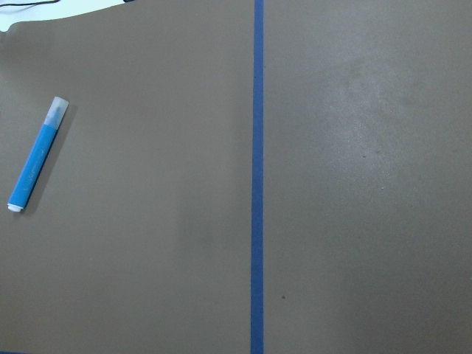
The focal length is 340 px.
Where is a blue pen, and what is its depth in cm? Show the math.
Pixel: (32, 169)
Opposite edges: (13, 211), (62, 98)
Apparent size = sqrt((62 - 13)^2 + (211 - 98)^2) = 123 px
Real size ≈ 13.3 cm
Distance = focal length * real size / apparent size = 340 * 13.3 / 123 = 36.8 cm
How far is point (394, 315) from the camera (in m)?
0.239
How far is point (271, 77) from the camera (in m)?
0.335
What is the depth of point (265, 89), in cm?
33.2
